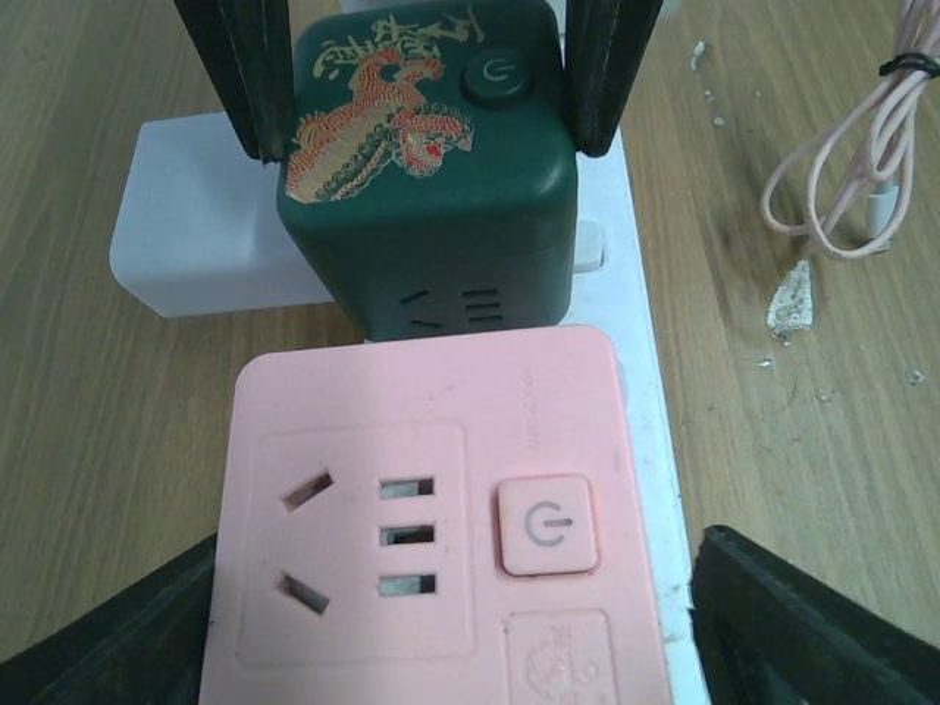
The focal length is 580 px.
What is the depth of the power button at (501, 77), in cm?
11.3
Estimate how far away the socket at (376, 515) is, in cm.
7.9
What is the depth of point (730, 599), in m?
0.080
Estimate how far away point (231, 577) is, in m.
0.077
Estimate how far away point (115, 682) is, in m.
0.061
